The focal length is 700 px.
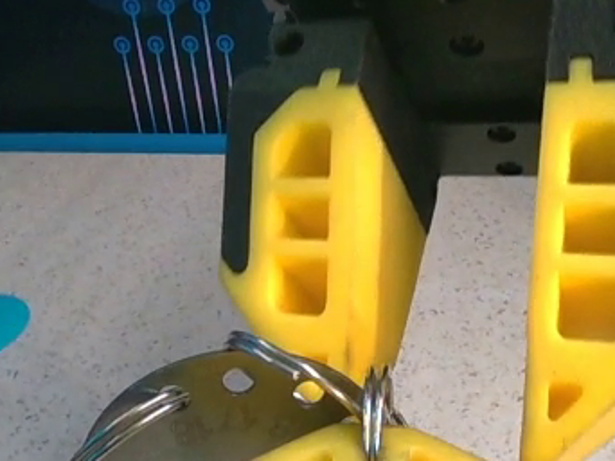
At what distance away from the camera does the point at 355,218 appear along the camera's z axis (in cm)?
11.8

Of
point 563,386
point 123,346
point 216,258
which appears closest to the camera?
point 563,386

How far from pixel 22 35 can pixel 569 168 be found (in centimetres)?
74.9

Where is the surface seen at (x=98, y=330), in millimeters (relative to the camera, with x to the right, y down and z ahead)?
(-134, 64, 464)

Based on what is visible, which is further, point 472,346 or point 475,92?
point 472,346

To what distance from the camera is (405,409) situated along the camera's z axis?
0.374 meters

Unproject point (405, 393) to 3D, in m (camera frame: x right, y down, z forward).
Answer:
(0.054, 0.089, 0.384)

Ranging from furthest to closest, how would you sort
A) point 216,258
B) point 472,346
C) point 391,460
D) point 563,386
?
point 216,258 > point 472,346 > point 563,386 > point 391,460

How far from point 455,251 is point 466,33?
38.4 centimetres

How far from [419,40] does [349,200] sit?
1.53 inches

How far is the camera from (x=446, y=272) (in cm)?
47.9

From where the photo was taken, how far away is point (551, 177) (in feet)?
0.344

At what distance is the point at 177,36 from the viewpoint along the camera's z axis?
71.1 cm

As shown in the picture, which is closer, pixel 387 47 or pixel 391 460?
pixel 391 460

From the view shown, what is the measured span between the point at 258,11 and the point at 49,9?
220 mm

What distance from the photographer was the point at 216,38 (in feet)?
2.305

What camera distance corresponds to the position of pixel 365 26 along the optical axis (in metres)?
0.128

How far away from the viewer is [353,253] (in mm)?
118

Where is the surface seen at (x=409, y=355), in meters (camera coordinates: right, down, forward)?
(0.060, 0.073, 0.410)

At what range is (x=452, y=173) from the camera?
0.172 metres

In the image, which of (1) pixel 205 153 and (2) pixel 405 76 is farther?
(1) pixel 205 153

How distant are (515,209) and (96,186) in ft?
1.221

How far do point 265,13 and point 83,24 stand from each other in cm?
19.3
